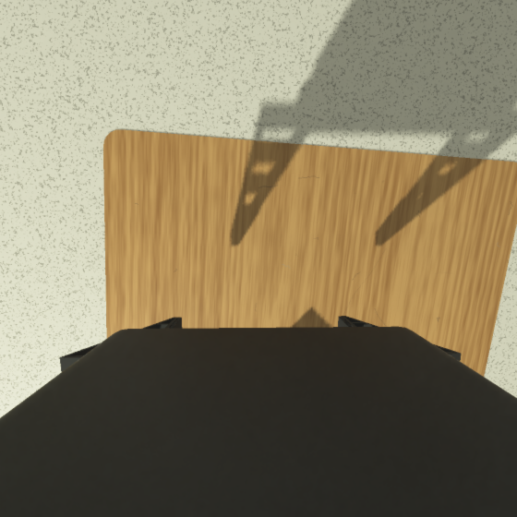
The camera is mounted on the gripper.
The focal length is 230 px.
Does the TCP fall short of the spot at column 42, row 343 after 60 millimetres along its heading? No
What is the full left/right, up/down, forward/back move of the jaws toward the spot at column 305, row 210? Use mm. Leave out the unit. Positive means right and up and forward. [33, 72, 32]
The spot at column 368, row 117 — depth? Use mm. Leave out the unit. 160
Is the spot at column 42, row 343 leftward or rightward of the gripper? left
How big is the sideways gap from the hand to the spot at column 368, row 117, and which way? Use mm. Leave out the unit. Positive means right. 76
